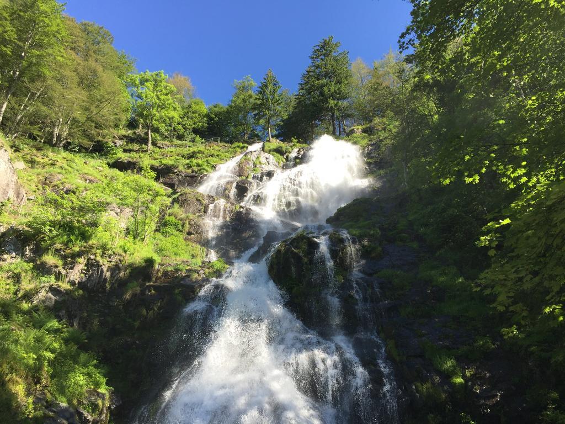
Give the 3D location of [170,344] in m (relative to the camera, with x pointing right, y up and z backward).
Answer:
(-4.56, -5.36, -11.59)

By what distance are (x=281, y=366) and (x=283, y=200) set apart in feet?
52.1

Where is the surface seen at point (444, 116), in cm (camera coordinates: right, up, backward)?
(983, 579, -1727)

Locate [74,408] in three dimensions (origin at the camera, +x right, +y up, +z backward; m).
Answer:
(-5.53, -5.22, -7.60)

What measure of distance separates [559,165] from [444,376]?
6.73m

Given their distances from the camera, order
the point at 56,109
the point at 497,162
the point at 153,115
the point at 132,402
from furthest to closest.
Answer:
the point at 153,115
the point at 56,109
the point at 132,402
the point at 497,162

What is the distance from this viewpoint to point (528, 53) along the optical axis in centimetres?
579

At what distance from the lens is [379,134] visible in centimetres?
3072

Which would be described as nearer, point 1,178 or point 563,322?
point 563,322

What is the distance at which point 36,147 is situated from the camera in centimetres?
2322

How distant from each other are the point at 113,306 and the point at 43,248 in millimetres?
3520

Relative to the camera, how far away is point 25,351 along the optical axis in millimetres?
7402

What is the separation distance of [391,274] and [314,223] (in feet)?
33.8

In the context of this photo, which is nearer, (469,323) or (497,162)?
(497,162)

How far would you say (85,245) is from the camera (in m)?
12.4

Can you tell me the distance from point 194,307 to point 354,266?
8.01 meters

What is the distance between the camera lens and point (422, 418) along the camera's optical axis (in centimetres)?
799

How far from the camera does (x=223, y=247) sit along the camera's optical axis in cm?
1916

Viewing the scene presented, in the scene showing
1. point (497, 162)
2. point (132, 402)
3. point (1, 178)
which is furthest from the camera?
point (1, 178)

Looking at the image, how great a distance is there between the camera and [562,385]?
7.05 meters

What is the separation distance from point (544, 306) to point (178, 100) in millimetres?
52923

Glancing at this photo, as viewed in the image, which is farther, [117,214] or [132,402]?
[117,214]

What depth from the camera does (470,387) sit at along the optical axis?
8.01 meters
